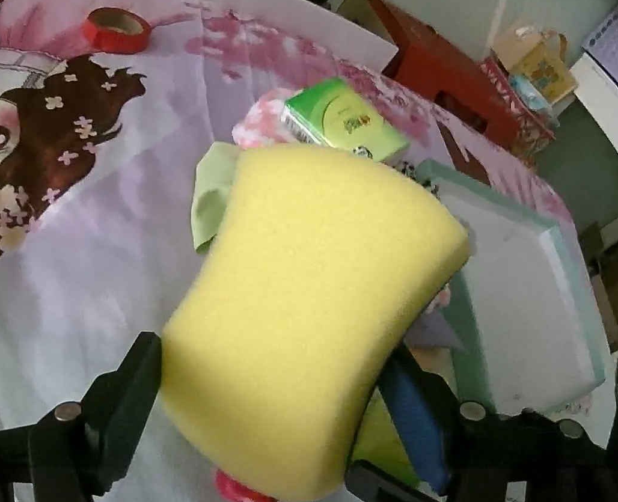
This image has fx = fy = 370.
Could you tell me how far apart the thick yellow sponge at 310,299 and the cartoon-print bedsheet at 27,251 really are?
Around 135 millimeters, point to point.

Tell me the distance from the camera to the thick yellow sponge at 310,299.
The depth is 87 millimeters.

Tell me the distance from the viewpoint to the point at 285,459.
Roughly 83 millimeters.

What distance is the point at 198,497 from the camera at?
Its depth is about 123 millimeters.

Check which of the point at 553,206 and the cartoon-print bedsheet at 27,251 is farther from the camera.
Probably the point at 553,206.

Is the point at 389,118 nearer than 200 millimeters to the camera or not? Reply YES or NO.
NO.

